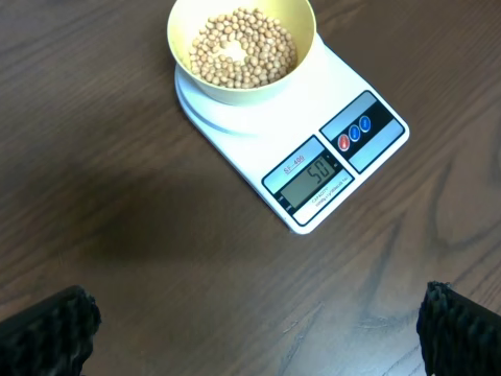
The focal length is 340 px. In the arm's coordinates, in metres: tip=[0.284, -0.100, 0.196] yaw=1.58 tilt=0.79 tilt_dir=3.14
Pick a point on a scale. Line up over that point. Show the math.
Scale: pixel (361, 147)
Where the gripper would land: (255, 306)
Offset right in the image ≈ 0.096 m
Offset up in the image ≈ 0.139 m
Image right, in the arm's axes = (cos(yaw), sin(yaw)) = (cos(1.58), sin(1.58)) = (-0.009, 1.000)
Image up, in the arm's axes = (-sin(yaw), cos(yaw)) = (-1.000, -0.009)
Move = offset right * image right + offset up * image up = 0.096 * (-0.009, 1.000) + 0.139 * (-1.000, -0.009) = (-0.140, 0.095) m
New position = tip + move = (0.284, -0.100) + (-0.140, 0.095) = (0.144, -0.005) m
Distance to move = sqrt((-0.140)^2 + 0.095^2) = 0.169 m
Already lined up (within 0.02 m)? 0.169 >= 0.02, so no
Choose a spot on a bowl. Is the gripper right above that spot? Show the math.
Bowl: pixel (243, 94)
Where the gripper would land: (255, 306)
Offset right in the image ≈ -0.012 m
Offset up in the image ≈ 0.155 m
Image right, in the arm's axes = (cos(yaw), sin(yaw)) = (cos(1.58), sin(1.58)) = (-0.009, 1.000)
Image up, in the arm's axes = (-sin(yaw), cos(yaw)) = (-1.000, -0.009)
Move = offset right * image right + offset up * image up = -0.012 * (-0.009, 1.000) + 0.155 * (-1.000, -0.009) = (-0.155, -0.013) m
New position = tip + move = (0.284, -0.100) + (-0.155, -0.013) = (0.129, -0.113) m
Distance to move = sqrt((-0.155)^2 + (-0.013)^2) = 0.156 m
Lined up (within 0.02 m)? 0.156 >= 0.02, so no
